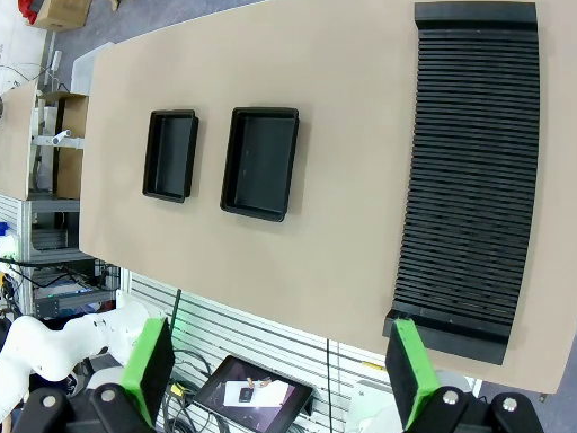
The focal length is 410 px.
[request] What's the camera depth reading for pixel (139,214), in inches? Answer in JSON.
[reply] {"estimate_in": 36.1}
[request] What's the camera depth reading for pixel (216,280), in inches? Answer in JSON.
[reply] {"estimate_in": 30.9}
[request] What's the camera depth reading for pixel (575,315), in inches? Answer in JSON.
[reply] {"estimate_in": 17.3}
